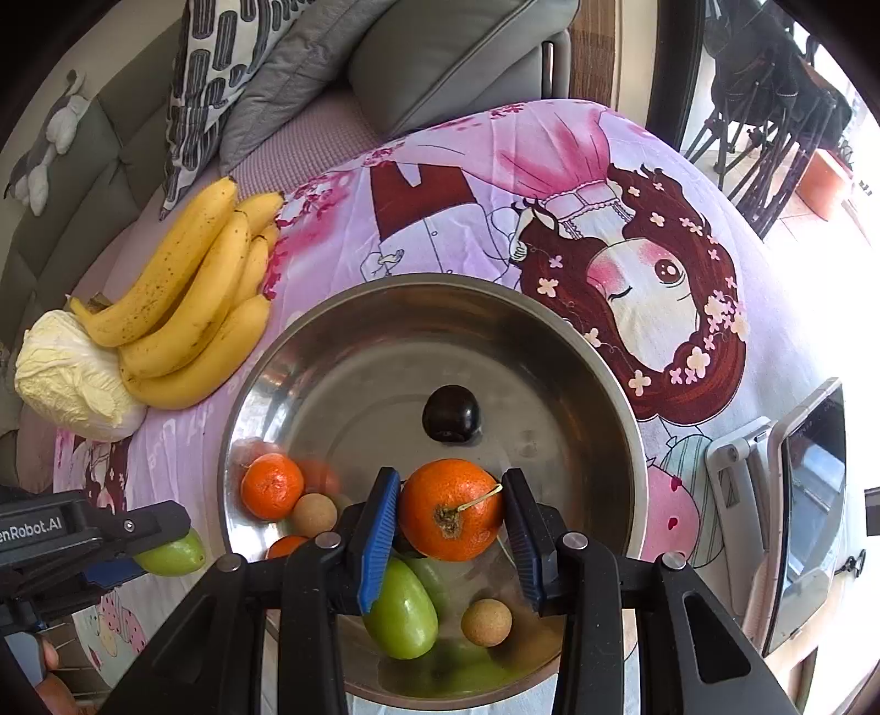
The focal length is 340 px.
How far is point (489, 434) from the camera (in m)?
0.179
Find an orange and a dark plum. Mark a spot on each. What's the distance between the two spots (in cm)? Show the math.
Orange: at (451, 509), depth ≈ 10.3 cm
Dark plum: at (451, 413), depth ≈ 16.2 cm
Offset across the image ≈ 2.7 cm
Depth offset = 16.2 − 10.3 = 5.9 cm
Distance = √(offset across the image² + depth offset²) = √(2.7² + 5.9²) = 6.5 cm
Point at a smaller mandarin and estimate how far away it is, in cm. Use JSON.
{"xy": [273, 487], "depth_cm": 16.1}
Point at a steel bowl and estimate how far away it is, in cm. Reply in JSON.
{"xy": [600, 363], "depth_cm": 14.5}
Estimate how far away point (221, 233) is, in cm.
19.2
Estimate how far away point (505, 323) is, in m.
0.173
